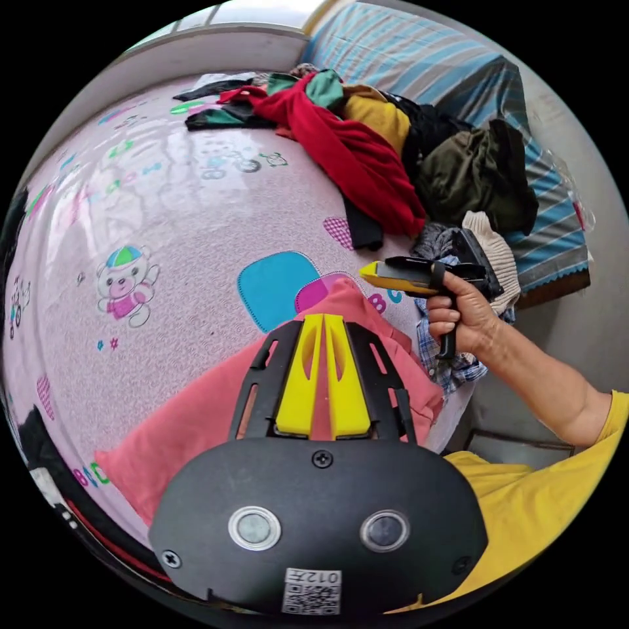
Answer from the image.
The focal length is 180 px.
**please estimate depth for the point at (461, 358)
Measure in inches.**
15.5

**what is distance of the point at (335, 157) to the camera
Measure in inches.**
12.3

**Please tell me the depth of the point at (177, 250) as seen from the camera. Measure in inches.**
9.4

